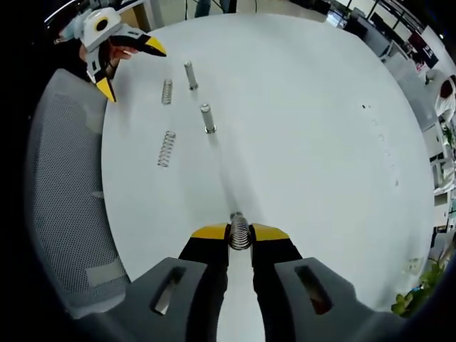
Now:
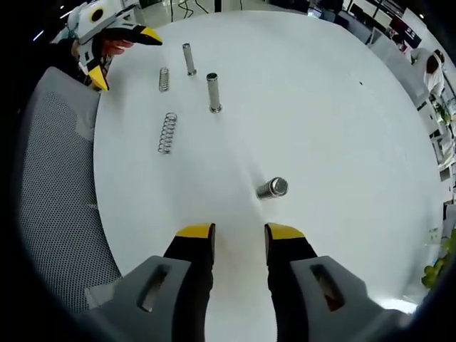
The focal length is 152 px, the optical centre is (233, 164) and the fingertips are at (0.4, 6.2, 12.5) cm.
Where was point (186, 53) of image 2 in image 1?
[188, 71]
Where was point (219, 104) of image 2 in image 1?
[213, 126]
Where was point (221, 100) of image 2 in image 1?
[216, 121]
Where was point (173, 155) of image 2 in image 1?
[171, 167]
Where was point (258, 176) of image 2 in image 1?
[248, 191]
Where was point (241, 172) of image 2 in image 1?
[232, 187]
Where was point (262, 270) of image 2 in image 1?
[247, 271]
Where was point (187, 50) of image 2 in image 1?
[188, 68]
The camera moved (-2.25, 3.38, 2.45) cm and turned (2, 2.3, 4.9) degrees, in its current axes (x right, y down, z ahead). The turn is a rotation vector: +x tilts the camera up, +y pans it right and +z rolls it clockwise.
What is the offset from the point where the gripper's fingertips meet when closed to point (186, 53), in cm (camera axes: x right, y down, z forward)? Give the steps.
In image 1: (188, 71)
Lens distortion: too large to triangulate
Estimated depth ≈ 17.0 cm
Right of the camera ≈ -7.0 cm
Down from the camera ≈ -16.4 cm
Offset = (right, down, depth) - fingertips = (-7.0, -16.4, 17.0) - (0.4, 6.2, 12.5) = (-7.4, -22.6, 4.5) cm
Between the fingers? no
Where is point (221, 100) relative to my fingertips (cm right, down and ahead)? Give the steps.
In image 1: (216, 121)
Lens distortion: too large to triangulate
Estimated depth ≈ 20.5 cm
Right of the camera ≈ -1.8 cm
Down from the camera ≈ -9.4 cm
Offset = (right, down, depth) - fingertips = (-1.8, -9.4, 20.5) - (0.4, 6.2, 12.5) = (-2.2, -15.6, 8.0) cm
Between the fingers? no
